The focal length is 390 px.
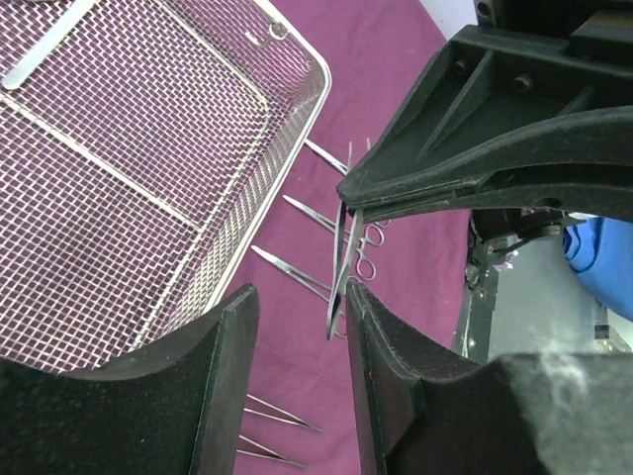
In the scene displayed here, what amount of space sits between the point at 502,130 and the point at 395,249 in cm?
33.3

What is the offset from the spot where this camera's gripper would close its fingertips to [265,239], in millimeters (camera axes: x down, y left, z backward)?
(-21, 44, -212)

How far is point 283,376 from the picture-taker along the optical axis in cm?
34.6

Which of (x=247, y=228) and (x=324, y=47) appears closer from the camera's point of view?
(x=247, y=228)

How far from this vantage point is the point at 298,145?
1.047 feet

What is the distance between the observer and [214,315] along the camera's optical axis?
0.347 ft

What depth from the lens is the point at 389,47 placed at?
1.782 ft

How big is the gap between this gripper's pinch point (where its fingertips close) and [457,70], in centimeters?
11.4

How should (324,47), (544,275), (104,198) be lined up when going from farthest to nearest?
1. (544,275)
2. (324,47)
3. (104,198)

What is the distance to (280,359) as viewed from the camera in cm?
34.7

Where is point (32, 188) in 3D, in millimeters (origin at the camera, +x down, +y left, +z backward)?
(-36, 191, -255)

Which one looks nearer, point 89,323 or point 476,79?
point 476,79

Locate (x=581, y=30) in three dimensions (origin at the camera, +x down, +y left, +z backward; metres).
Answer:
(-0.066, -0.081, -0.119)

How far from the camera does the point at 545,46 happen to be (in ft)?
0.433

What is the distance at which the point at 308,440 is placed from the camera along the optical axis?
0.348 m

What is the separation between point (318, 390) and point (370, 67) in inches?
15.83

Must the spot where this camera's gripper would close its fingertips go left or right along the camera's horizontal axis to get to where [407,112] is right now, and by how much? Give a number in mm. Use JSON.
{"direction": "right", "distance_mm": 45}

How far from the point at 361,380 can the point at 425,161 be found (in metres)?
0.093

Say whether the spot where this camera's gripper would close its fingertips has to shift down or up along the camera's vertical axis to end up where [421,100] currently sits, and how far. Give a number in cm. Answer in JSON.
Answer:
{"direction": "up", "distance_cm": 8.0}

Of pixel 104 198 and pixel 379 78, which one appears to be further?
pixel 379 78

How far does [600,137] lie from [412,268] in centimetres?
38.0

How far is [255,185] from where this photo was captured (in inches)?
13.11

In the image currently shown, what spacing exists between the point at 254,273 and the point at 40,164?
0.580ft

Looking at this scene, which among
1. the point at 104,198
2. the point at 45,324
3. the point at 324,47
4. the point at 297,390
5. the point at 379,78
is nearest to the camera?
the point at 45,324

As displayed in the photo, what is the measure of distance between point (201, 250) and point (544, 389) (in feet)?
1.023

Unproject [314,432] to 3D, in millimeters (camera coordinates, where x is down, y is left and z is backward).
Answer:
(174, 6, -354)

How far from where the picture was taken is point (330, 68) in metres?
0.462
